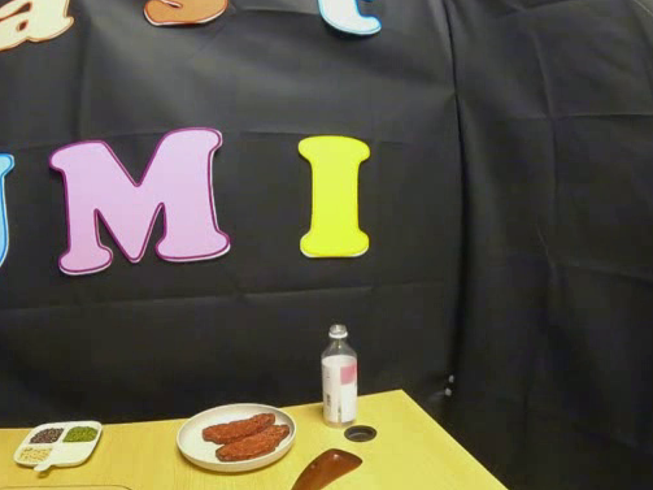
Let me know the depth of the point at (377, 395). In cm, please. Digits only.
78.0

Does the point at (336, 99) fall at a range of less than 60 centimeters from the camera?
nope

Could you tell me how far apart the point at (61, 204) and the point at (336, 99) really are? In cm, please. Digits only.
66.0

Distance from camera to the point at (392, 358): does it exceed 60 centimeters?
yep

